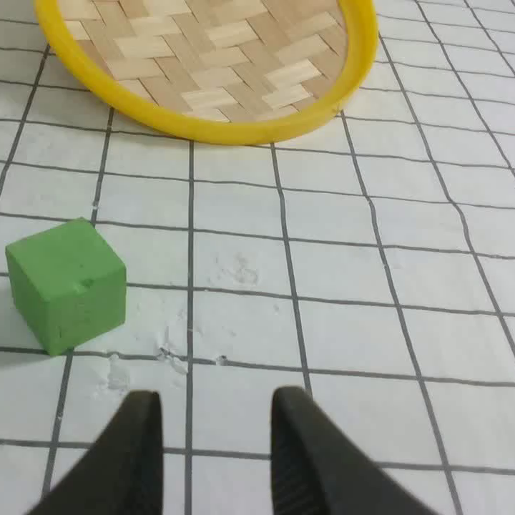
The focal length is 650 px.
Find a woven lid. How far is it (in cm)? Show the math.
Pixel: (228, 59)
Edges: (94, 61), (344, 61)
Apparent size = 344 − 94 = 250 px
Physical size ≈ 15.4 cm
Distance from the camera = focal length × physical size ÷ apparent size = 650 × 15.4 ÷ 250 = 40.0 cm
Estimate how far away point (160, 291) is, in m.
0.285
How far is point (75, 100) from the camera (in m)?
0.385
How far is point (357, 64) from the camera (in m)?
0.400
